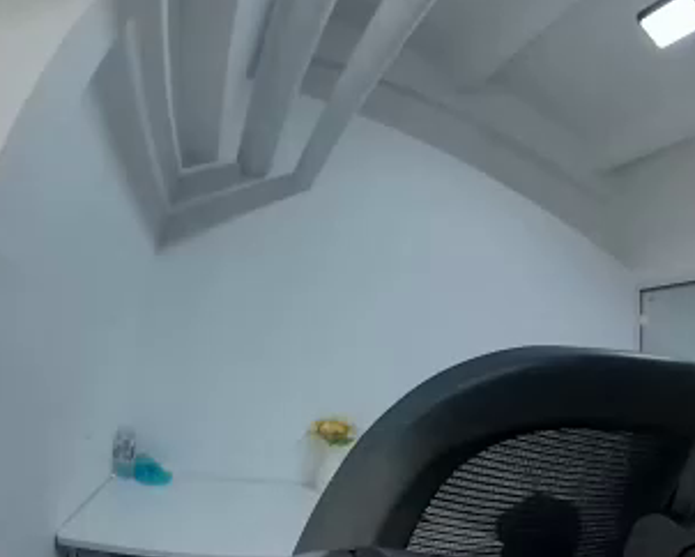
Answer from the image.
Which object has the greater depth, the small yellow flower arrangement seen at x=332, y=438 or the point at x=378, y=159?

Of the pair the small yellow flower arrangement seen at x=332, y=438 and the point at x=378, y=159, the one farther out is the point at x=378, y=159.

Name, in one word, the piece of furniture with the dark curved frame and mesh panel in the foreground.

Chair

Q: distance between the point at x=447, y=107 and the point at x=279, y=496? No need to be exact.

The point at x=279, y=496 lies at a distance from the point at x=447, y=107 of about 2.2 metres.

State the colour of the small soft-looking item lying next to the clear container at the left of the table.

Teal blue

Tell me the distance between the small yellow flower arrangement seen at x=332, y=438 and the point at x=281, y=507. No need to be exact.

distance from the small yellow flower arrangement seen at x=332, y=438 to the point at x=281, y=507 is roughly 0.4 metres

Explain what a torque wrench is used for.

A torque wrench is used to tighten a fastener to a specific torque.

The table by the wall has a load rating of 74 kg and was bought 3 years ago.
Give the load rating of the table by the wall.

74 kg

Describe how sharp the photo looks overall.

Soft and slightly blurry

